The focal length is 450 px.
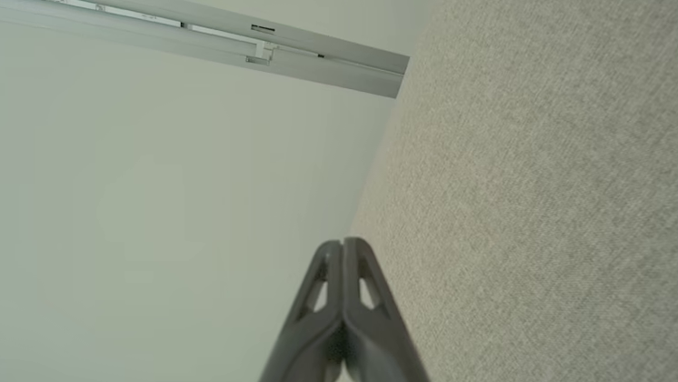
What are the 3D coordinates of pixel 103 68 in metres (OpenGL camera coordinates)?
(-0.356, 0.184, -0.669)

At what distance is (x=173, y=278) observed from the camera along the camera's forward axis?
2.877 ft

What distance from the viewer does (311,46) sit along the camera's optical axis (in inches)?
28.21

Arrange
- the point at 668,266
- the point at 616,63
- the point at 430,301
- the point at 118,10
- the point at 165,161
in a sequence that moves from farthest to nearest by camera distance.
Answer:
the point at 165,161 → the point at 118,10 → the point at 430,301 → the point at 616,63 → the point at 668,266

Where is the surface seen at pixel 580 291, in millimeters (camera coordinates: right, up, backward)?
(96, -40, -177)

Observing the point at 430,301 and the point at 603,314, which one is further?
the point at 430,301

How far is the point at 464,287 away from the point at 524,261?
52 millimetres

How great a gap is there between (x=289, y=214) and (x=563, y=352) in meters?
0.72

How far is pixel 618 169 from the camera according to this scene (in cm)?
17.0

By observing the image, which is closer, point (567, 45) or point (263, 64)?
point (567, 45)

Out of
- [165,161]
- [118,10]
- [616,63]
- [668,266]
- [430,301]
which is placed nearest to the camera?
[668,266]

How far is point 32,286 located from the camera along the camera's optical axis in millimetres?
828

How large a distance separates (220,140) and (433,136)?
0.51m

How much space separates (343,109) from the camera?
77.1 cm

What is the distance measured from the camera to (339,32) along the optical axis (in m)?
0.71

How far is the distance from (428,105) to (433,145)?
0.149 ft

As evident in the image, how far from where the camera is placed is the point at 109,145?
2.408 feet

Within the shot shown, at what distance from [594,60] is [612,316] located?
0.10 meters

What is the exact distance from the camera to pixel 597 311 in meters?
0.17

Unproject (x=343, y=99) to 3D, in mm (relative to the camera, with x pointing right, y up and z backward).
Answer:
(8, 153, -762)

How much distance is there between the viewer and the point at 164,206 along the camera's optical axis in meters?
0.81

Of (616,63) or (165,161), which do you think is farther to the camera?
(165,161)

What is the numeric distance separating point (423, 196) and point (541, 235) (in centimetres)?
13.6
